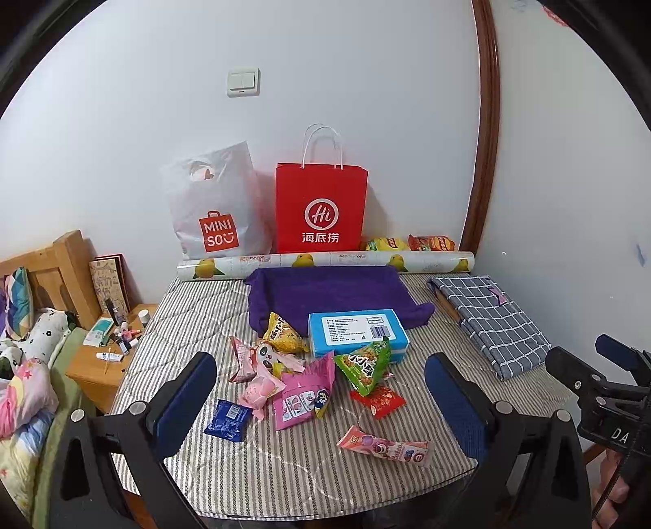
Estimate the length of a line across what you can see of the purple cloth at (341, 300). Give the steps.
True span ~ 34.7 cm
Edges: (249, 303), (412, 298)
Span in pixels = sqrt((412 - 249)**2 + (303 - 298)**2) = 163 px
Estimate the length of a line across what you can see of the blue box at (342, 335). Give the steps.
True span ~ 16.1 cm
Edges: (308, 335), (406, 335)
Span in pixels = 406 - 308 = 98 px
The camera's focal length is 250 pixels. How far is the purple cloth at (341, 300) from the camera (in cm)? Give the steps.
Distance = focal length * true span / span in pixels = 250 * 34.7 / 163 = 53.2 cm
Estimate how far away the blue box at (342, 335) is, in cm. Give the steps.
Distance = focal length * true span / span in pixels = 250 * 16.1 / 98 = 41.1 cm
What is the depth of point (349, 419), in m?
0.32
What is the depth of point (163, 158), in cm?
55.3
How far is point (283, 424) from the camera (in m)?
0.29
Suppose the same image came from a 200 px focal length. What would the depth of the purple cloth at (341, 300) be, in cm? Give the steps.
Distance = focal length * true span / span in pixels = 200 * 34.7 / 163 = 42.6 cm
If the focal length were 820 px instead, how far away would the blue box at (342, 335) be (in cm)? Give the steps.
Distance = focal length * true span / span in pixels = 820 * 16.1 / 98 = 134.7 cm
